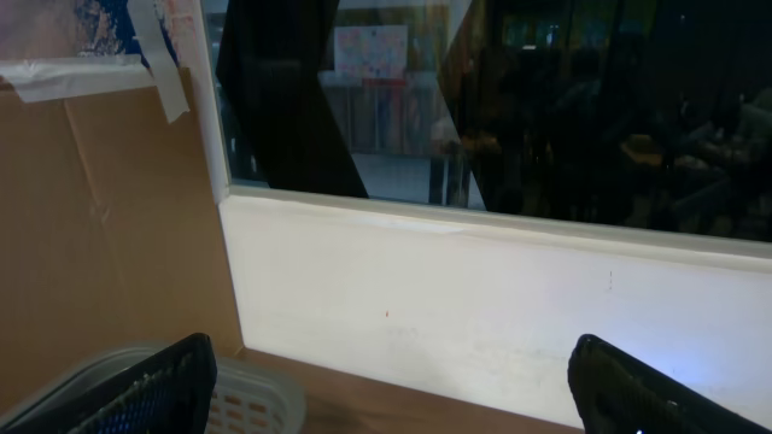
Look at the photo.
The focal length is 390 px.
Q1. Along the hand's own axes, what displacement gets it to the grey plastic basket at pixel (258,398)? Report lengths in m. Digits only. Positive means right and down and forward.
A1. (-0.152, 0.319, 0.245)

